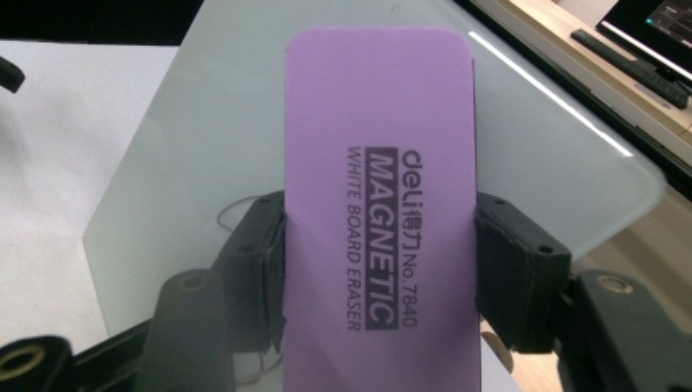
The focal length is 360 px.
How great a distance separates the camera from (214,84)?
0.615 feet

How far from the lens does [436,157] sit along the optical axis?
0.088 meters

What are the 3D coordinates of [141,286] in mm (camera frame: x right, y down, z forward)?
(-134, 60, 232)

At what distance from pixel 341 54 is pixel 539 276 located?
0.222ft

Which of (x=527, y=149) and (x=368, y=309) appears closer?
(x=368, y=309)

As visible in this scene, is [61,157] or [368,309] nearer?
[368,309]

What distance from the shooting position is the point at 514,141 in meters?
0.120

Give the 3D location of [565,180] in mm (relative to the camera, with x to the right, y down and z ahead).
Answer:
(70, -5, 113)

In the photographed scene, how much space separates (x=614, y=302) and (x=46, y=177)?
405mm

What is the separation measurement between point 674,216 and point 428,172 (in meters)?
1.653

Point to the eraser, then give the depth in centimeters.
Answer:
[379, 213], 8.8 centimeters

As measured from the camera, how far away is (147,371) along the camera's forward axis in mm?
49

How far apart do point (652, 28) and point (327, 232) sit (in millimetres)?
2244

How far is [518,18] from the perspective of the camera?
158.2 cm

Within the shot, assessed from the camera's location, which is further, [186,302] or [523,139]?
[523,139]

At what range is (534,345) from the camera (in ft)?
0.240

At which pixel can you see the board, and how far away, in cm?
(539, 154), 11.7 cm

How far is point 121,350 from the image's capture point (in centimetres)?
6.3

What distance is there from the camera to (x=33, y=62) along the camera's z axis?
39.1 centimetres
